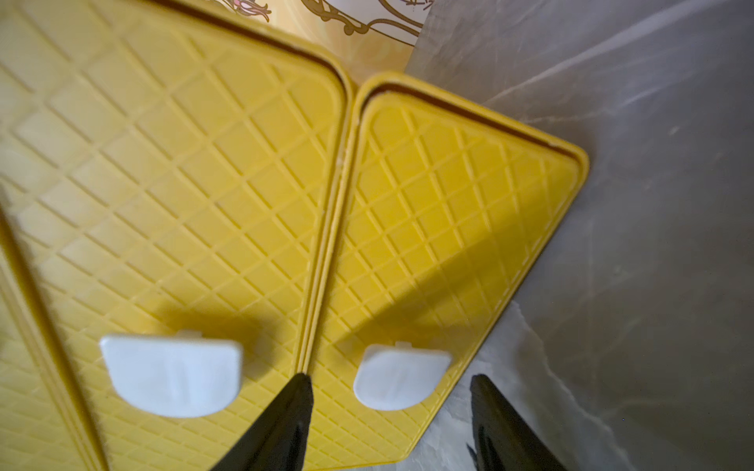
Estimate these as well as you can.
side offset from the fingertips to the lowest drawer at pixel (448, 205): right by 1.8 centimeters
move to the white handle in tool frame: right by 0.6 centimeters, then up by 0.3 centimeters, then forward by 0.2 centimeters
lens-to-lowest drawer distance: 7.6 centimeters
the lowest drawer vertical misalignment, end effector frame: up by 6.1 centimeters
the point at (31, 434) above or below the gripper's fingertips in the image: below
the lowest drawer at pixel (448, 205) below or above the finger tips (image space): above
